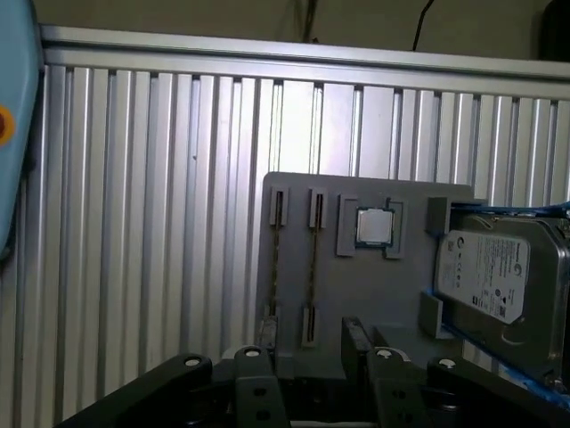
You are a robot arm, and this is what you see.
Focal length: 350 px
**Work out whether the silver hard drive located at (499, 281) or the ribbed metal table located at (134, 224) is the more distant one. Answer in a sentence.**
As for the silver hard drive located at (499, 281) and the ribbed metal table located at (134, 224), the farther away is the ribbed metal table.

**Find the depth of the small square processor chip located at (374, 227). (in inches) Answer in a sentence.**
The camera sees the small square processor chip located at (374, 227) at a depth of 12.9 inches.

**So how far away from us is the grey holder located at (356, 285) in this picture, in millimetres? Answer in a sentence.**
In this image, the depth of the grey holder located at (356, 285) is roughly 340 millimetres.

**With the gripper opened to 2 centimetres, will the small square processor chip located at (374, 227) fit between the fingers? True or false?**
False

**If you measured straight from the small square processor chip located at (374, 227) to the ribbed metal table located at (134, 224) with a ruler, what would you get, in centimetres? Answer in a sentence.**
The estimated distance from the ribbed metal table located at (134, 224) to the small square processor chip located at (374, 227) is 22.9 centimetres.

